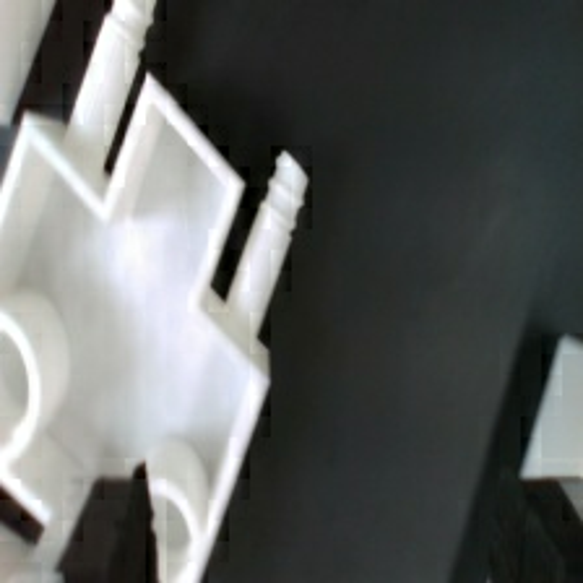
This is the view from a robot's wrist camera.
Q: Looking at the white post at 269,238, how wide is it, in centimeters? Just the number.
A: 1.4
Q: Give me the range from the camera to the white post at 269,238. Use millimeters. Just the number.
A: 164
